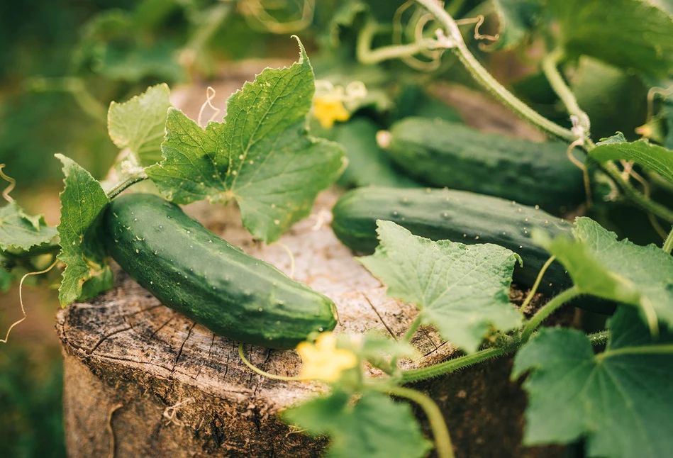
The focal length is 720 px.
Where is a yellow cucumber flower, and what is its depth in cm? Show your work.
Location: (325, 359)
Endpoints: (299, 355), (357, 360)
Apparent size = √((357 - 299)² + (360 - 355)²) = 58 px
Real size ≈ 2.1 cm
Distance = focal length × real size / apparent size = 720 × 2.1 / 58 = 26.1 cm
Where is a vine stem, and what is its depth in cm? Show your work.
Location: (478, 359)
Endpoints: (401, 378), (608, 332)
Apparent size = √((608 - 401)² + (378 - 332)²) = 212 px
Real size ≈ 9.3 cm
Distance = focal length × real size / apparent size = 720 × 9.3 / 212 = 31.6 cm
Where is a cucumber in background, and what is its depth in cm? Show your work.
Location: (487, 163)
Endpoints: (391, 139), (583, 187)
Apparent size = √((583 - 391)² + (187 - 139)²) = 198 px
Real size ≈ 11.6 cm
Distance = focal length × real size / apparent size = 720 × 11.6 / 198 = 42.2 cm
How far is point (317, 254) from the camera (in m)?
0.406
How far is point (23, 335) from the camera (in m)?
0.567
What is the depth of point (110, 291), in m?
0.368
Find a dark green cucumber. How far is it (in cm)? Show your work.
Location: (453, 225)
Endpoints: (336, 204), (568, 234)
Apparent size = √((568 - 336)² + (234 - 204)²) = 234 px
Real size ≈ 12.1 cm
Distance = focal length × real size / apparent size = 720 × 12.1 / 234 = 37.2 cm
